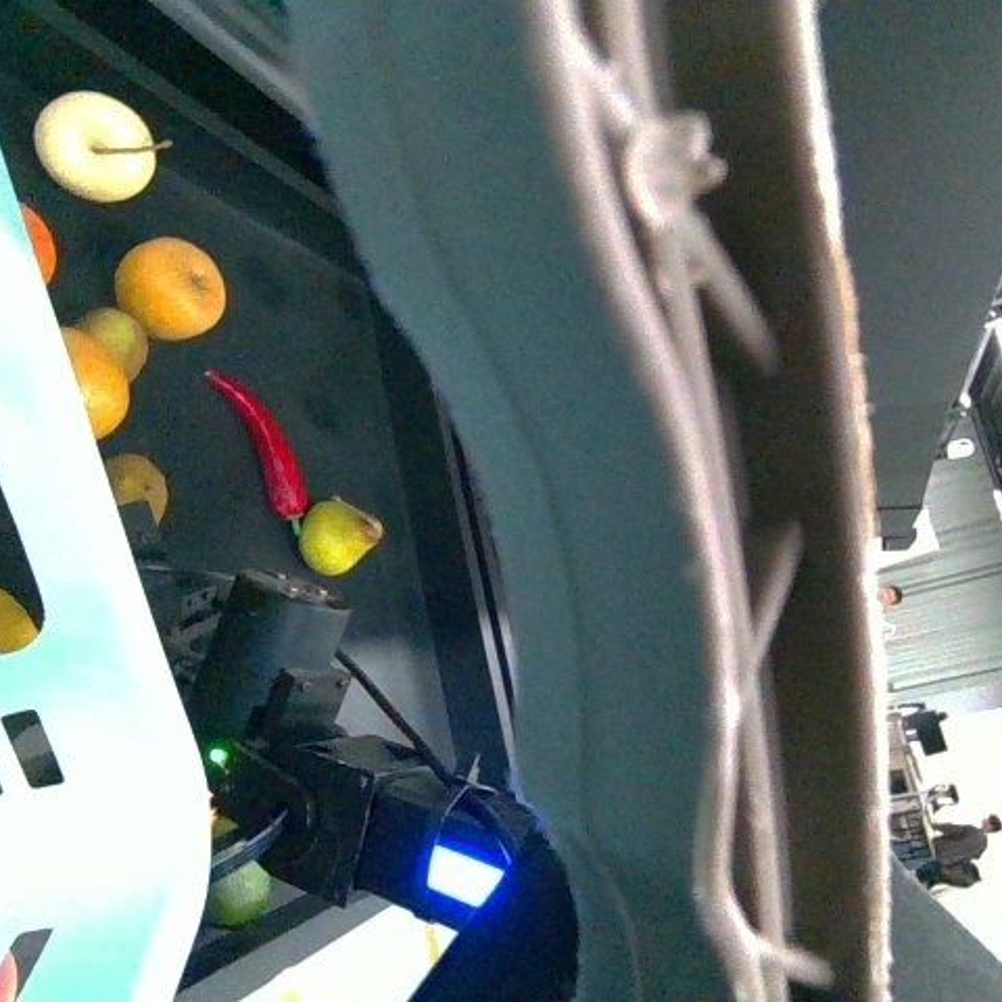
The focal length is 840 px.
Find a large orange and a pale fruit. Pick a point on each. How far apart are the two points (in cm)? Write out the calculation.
Large orange: at (168, 280), depth ~ 63.6 cm
Pale fruit: at (107, 324), depth ~ 59.6 cm
Gap in the image plane ~ 4.9 cm
Depth gap = 63.6 - 59.6 = 4.0 cm
Total distance = sqrt(gap in the image plane**2 + depth gap**2) = sqrt(4.9**2 + 4.0**2) = 6.3 cm
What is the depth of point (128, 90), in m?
0.665
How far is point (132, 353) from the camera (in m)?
0.608
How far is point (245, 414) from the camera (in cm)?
74.8
